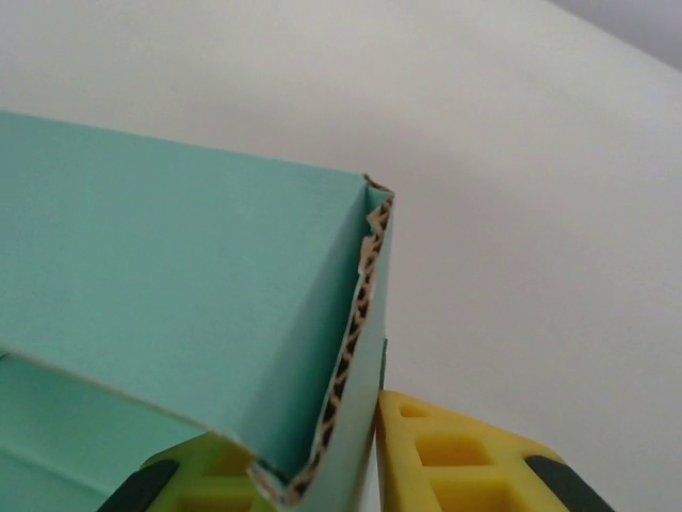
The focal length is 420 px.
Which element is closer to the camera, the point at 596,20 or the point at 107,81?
the point at 107,81

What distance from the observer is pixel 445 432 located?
0.072m

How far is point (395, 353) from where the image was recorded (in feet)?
0.732

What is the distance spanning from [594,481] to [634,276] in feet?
0.397

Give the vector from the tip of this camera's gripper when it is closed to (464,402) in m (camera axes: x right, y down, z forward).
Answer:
(0.062, 0.041, 0.122)

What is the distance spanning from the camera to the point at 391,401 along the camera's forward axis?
84 mm

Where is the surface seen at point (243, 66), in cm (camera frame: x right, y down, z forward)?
(-7.1, -13.4, 29.5)

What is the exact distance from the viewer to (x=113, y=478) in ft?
0.557

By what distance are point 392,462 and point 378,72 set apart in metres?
0.289

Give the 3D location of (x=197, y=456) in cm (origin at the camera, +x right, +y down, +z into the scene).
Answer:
(-2.3, 3.2, 6.5)

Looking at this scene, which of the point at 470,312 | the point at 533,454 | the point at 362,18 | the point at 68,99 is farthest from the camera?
the point at 362,18

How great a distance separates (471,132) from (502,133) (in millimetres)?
22

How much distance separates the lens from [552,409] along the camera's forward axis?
0.217m

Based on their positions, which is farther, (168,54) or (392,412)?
(168,54)

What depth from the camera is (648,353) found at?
23.2 centimetres

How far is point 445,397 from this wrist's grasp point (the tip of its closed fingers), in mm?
138

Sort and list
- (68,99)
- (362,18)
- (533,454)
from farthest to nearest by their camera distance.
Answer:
(362,18) → (68,99) → (533,454)

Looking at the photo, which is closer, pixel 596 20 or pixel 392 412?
pixel 392 412

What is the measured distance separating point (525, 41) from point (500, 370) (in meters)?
0.258

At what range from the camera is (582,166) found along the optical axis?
0.279m

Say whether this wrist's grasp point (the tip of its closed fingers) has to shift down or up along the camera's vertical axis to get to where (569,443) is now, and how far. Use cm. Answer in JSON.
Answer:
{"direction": "down", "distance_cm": 6.0}

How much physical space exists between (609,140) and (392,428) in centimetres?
30.2

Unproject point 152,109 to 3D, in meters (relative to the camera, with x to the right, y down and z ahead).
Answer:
(-0.127, -0.097, 0.275)

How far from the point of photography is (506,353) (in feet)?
0.744

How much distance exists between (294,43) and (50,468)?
29.3 centimetres

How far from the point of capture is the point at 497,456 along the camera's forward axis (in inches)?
2.52

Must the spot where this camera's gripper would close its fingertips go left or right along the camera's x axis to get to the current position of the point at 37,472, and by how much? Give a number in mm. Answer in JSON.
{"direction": "left", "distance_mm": 126}
